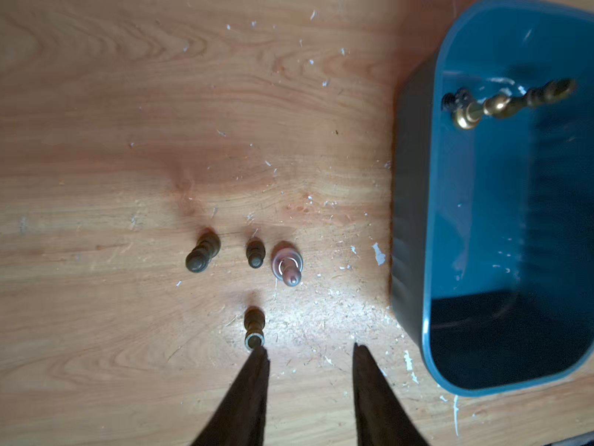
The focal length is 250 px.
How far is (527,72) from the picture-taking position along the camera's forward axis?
0.204m

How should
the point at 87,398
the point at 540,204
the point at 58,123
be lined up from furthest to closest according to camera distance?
the point at 540,204
the point at 87,398
the point at 58,123

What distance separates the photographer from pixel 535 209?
227mm

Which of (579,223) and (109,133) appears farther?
(579,223)

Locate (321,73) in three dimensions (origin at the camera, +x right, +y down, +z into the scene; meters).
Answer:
(0.020, -0.112, 0.195)

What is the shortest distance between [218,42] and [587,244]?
1.070ft

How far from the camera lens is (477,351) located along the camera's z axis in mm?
211

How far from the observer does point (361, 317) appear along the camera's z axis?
0.227 meters

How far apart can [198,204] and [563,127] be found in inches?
12.23

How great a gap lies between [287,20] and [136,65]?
0.372 feet

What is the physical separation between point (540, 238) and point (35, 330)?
419 mm

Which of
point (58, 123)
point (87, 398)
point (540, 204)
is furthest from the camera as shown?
point (540, 204)

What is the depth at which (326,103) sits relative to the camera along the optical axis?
19.8cm

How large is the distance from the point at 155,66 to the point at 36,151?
0.095m

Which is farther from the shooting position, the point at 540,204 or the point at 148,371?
the point at 540,204

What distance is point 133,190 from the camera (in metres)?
0.184

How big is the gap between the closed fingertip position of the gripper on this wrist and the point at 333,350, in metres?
0.146

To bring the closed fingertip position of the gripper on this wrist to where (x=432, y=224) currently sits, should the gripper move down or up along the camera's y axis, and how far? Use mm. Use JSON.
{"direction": "up", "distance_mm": 47}

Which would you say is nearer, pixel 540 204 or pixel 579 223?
pixel 579 223

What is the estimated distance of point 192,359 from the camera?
0.678ft

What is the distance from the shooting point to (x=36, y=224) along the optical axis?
0.582ft

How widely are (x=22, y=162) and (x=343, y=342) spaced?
270 mm

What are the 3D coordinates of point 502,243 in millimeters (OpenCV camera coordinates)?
(204, 19, 239)

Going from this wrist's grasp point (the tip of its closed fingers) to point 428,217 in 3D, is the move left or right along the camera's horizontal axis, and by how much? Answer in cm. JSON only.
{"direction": "right", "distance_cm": 7.8}

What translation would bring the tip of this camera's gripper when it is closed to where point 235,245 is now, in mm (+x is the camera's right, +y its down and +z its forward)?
(-52, -32, 104)

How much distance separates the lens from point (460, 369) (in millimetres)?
191

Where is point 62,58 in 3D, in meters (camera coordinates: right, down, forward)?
(-0.155, -0.102, 0.168)
